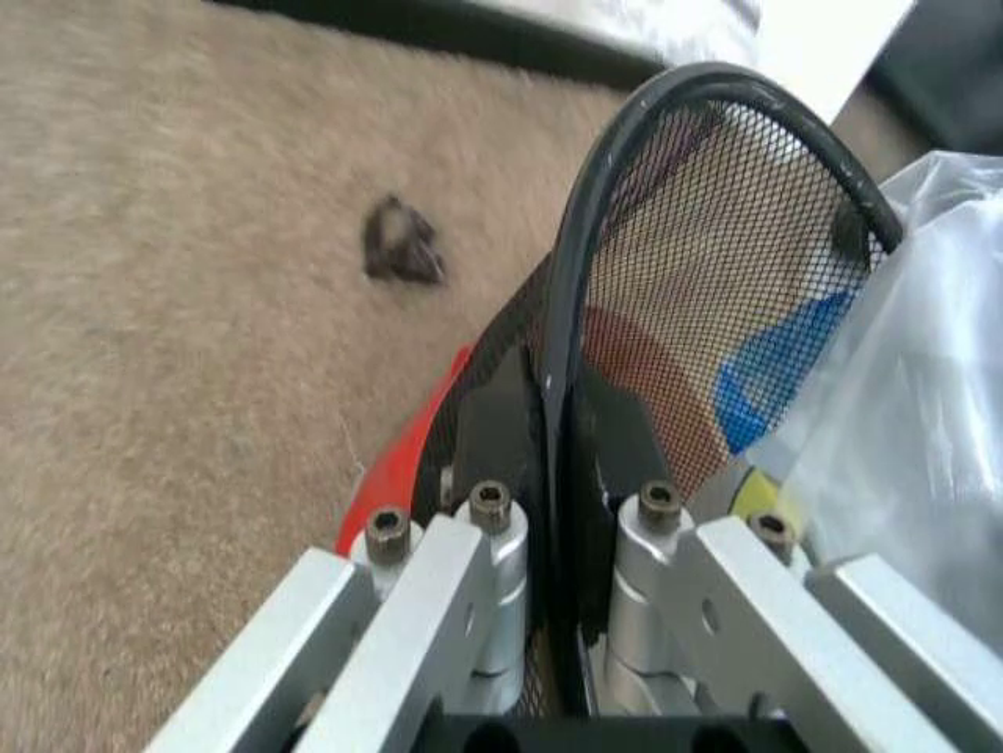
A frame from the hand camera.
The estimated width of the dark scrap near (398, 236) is 59 millimeters.
